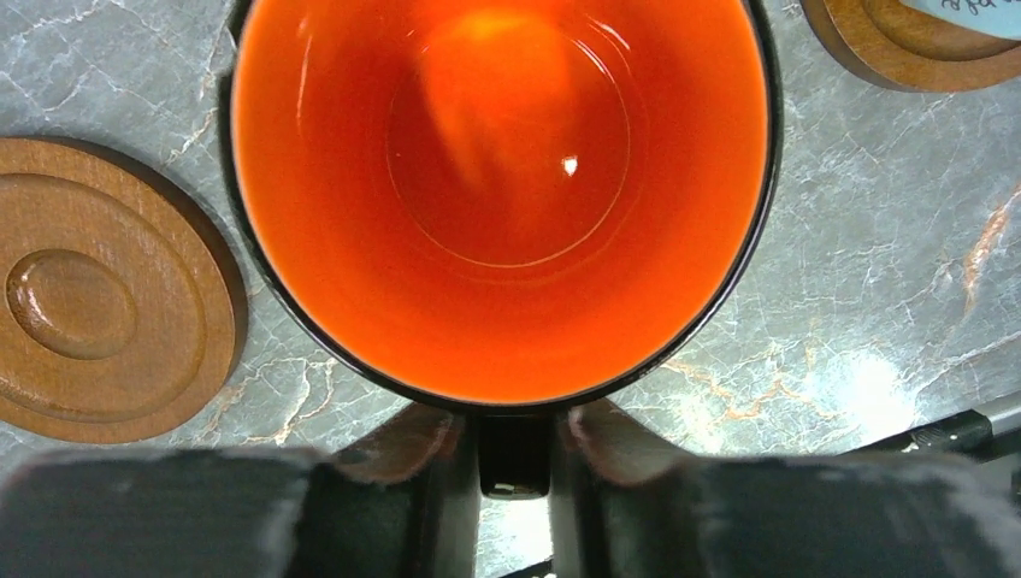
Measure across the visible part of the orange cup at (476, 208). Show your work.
Real span: about 8.5 cm
Edges: (246, 208), (766, 208)
Span in the image = 766 - 246 = 520 px
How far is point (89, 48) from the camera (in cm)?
15.6
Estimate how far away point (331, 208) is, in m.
0.10
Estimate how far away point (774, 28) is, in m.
0.17
